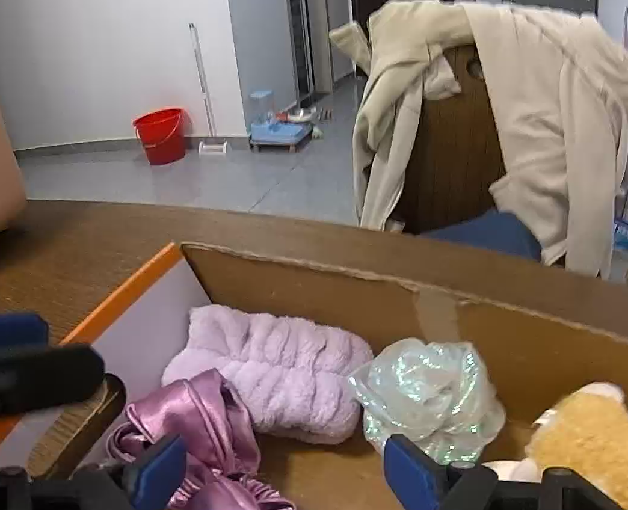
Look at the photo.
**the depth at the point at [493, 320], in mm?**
186 mm

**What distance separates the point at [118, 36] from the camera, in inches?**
95.9 in

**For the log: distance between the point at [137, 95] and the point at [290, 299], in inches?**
113.8 in

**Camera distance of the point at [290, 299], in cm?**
22.8 cm

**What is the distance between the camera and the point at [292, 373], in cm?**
19.7 cm

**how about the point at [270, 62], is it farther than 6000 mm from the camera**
nope

